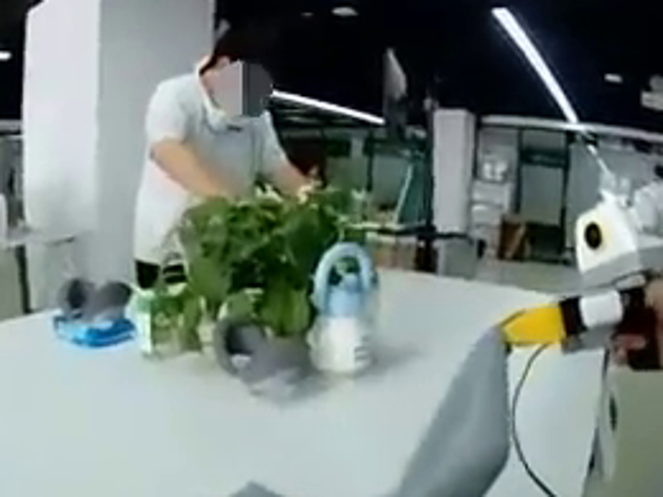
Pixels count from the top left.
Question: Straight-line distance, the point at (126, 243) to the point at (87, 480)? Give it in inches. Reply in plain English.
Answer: roughly 125.3 inches

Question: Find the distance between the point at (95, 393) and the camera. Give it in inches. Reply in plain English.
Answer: 28.4 inches from the camera.

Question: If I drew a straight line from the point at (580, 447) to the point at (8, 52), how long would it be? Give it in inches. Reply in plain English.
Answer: Close to 230.5 inches.

